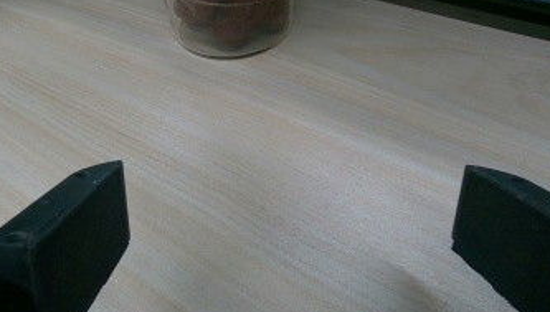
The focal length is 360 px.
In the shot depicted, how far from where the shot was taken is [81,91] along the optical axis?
0.168 m

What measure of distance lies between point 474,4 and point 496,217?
0.502 ft

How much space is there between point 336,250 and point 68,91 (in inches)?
5.68

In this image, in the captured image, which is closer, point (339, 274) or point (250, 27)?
point (339, 274)

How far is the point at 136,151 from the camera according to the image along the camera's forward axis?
146mm

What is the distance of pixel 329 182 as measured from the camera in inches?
5.27

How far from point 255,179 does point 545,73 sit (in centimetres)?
13.9

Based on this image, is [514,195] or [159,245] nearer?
[514,195]

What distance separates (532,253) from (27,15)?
269 mm

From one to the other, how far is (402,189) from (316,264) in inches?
1.68

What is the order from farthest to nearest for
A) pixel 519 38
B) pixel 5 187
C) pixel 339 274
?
pixel 519 38
pixel 5 187
pixel 339 274

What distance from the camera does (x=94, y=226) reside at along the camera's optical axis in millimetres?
68

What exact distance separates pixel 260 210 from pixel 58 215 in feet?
0.250

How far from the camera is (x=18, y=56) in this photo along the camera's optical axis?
0.187 meters

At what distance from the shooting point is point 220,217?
126 millimetres

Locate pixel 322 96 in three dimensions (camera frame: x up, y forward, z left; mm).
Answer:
(26, 161, -21)

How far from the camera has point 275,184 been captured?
0.134 m

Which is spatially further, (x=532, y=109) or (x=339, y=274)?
(x=532, y=109)

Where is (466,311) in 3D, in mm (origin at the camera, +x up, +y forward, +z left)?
(-45, 106, -55)

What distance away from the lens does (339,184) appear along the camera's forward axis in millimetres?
133

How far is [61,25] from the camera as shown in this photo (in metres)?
0.203

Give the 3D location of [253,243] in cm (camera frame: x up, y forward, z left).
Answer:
(-2.9, 12.0, 0.7)

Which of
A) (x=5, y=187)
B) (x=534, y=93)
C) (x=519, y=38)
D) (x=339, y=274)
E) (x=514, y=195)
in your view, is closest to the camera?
(x=514, y=195)
